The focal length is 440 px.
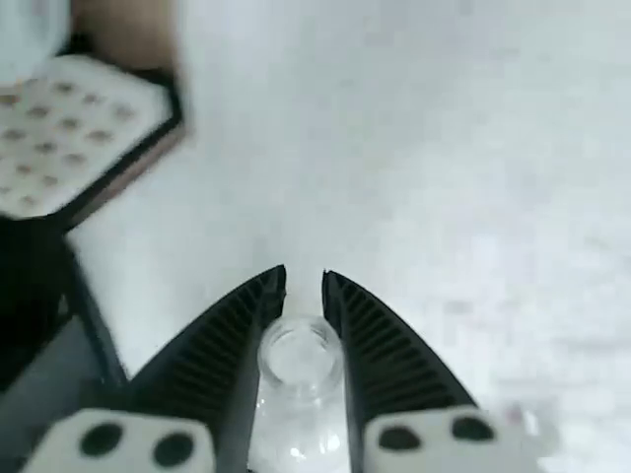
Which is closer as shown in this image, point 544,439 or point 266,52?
point 266,52

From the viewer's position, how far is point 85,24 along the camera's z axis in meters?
0.139

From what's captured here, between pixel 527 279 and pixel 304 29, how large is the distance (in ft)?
0.397

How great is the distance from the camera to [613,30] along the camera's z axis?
13.9cm

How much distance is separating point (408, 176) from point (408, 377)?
0.265 feet

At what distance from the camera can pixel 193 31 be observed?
0.459ft

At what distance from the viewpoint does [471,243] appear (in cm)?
16.5

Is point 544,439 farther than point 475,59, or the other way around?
point 544,439

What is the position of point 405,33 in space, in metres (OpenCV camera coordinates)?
(0.026, -0.063, 0.139)

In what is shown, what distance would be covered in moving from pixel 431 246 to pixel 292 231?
52 mm

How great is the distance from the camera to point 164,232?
6.54 inches

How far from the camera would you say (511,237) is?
0.538 ft

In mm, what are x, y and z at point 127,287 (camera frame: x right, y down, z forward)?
(-77, 20, 175)

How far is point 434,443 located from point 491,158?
0.107 m

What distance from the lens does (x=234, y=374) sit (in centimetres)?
9.4

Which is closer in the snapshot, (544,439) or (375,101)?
(375,101)

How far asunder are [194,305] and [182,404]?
96mm

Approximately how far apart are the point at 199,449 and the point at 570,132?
146mm

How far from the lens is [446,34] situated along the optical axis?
5.48 inches

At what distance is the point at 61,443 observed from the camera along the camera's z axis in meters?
0.071

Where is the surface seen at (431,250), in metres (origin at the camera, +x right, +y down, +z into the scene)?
(0.040, 0.005, 0.166)
